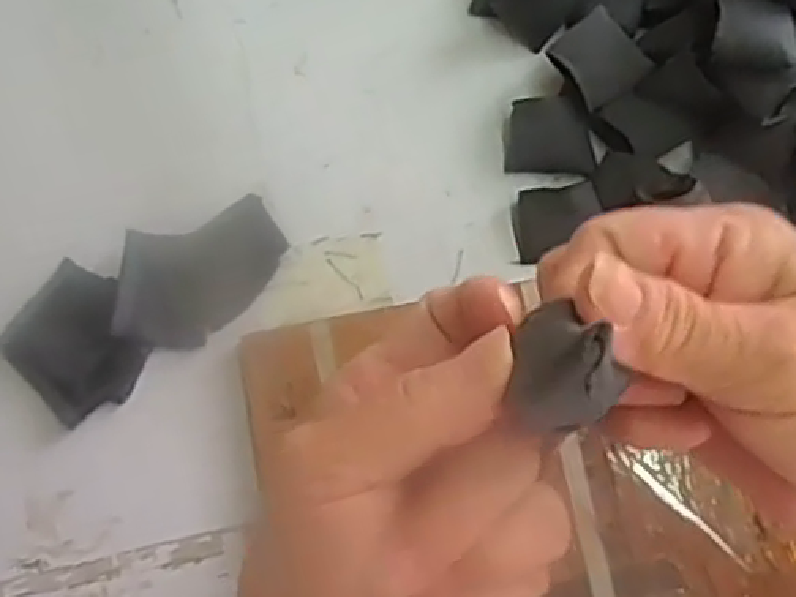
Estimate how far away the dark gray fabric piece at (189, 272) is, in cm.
44.4
